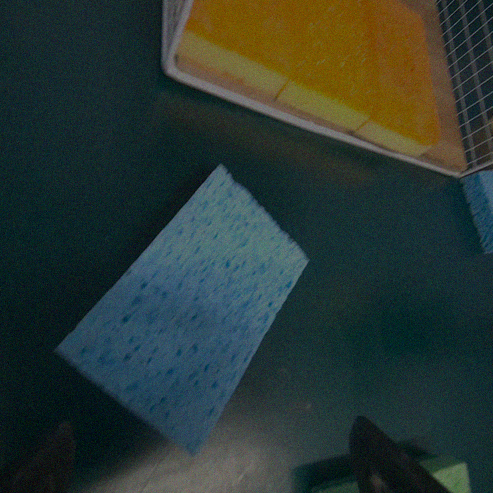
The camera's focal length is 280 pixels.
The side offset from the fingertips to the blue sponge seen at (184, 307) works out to 0.4 inches to the left.
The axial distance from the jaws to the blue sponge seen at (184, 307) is 2.0 inches.
